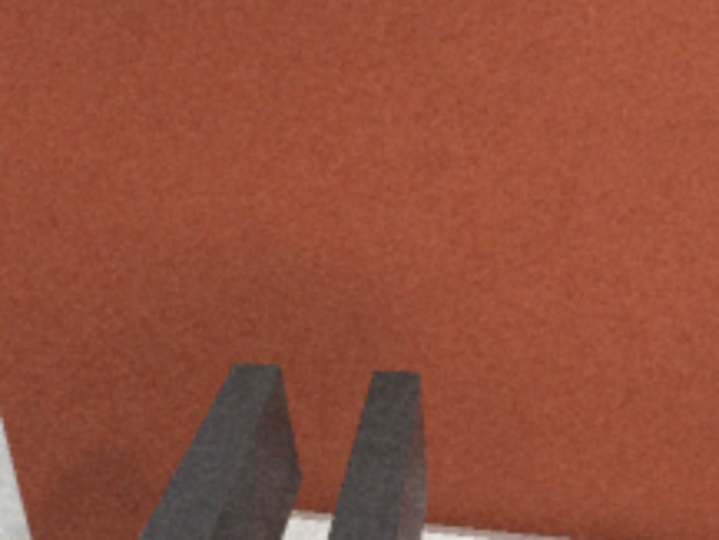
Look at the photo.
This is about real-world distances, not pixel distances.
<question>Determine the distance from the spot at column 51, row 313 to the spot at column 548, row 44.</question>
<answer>Approx. 11.3 cm</answer>
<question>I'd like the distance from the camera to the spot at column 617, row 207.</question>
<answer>Approx. 12.6 cm</answer>
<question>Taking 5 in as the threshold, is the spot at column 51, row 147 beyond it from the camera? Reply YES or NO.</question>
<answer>YES</answer>
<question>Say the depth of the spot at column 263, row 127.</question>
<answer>Approx. 14.4 cm</answer>
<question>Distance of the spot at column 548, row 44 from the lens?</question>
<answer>Approx. 11.8 cm</answer>
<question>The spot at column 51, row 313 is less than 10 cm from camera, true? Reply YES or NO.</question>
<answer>NO</answer>
